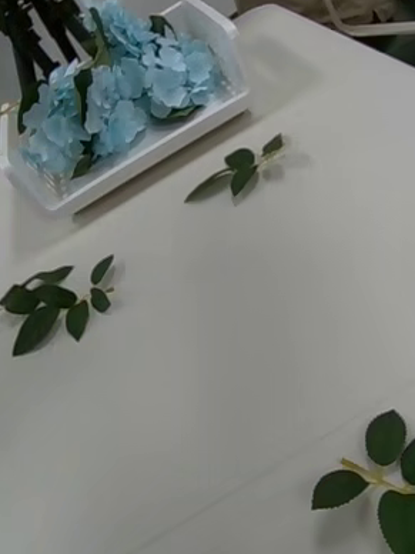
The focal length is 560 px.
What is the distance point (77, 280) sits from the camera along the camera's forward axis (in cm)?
71.8

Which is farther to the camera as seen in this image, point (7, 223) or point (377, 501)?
point (7, 223)

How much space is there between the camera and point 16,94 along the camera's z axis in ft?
7.196

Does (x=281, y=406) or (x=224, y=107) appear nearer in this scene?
(x=281, y=406)

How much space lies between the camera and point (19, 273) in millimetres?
798

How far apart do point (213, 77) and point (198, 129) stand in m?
0.138

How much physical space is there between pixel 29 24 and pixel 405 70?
79.5cm

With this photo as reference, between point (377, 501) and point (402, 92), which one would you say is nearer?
point (377, 501)

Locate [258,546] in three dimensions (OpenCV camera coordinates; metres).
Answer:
(0.036, 0.187, 0.385)

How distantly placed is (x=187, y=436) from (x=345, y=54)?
23.56 inches

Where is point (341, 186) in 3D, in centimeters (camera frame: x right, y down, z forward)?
(14.6, -9.9, 60.7)

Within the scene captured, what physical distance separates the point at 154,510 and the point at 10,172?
0.514m

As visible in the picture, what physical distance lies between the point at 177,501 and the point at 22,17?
1042mm

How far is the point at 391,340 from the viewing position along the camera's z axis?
44.7cm

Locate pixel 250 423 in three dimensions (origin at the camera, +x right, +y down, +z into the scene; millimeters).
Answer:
(35, 120, 457)

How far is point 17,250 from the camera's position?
84.8 cm

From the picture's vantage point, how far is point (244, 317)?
54.0 centimetres

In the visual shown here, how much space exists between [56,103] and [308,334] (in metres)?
0.548

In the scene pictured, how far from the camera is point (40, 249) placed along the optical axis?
0.818m

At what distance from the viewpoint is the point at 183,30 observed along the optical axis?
0.932 m

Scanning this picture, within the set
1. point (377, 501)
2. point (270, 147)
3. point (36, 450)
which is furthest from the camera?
point (270, 147)

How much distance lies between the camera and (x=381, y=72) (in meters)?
0.727

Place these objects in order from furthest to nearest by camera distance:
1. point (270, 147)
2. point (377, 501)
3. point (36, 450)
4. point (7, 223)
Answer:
point (7, 223) → point (270, 147) → point (36, 450) → point (377, 501)
